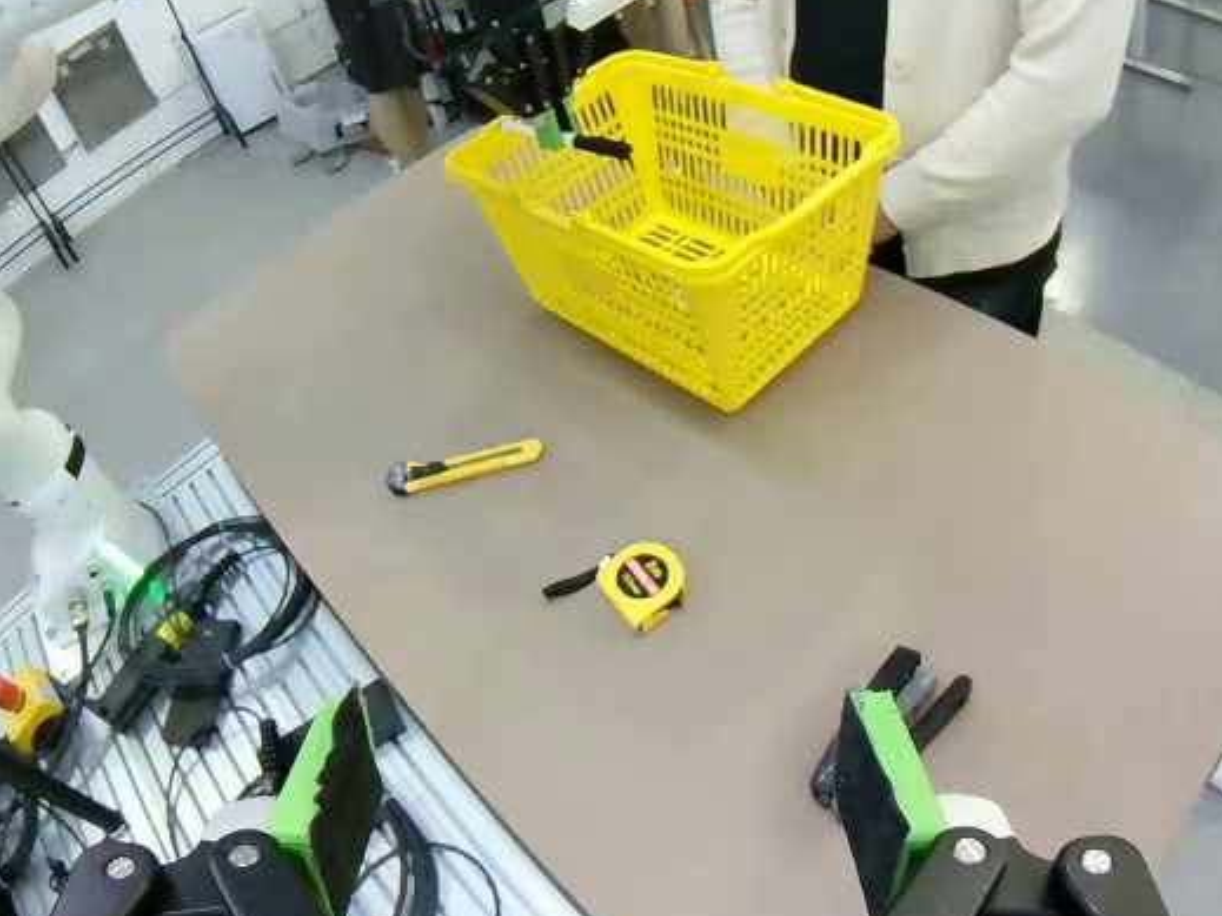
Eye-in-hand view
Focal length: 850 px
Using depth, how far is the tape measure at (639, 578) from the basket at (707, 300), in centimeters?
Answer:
20.6 cm
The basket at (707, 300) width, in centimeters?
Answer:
39.2 cm
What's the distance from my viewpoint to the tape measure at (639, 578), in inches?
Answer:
24.3 in
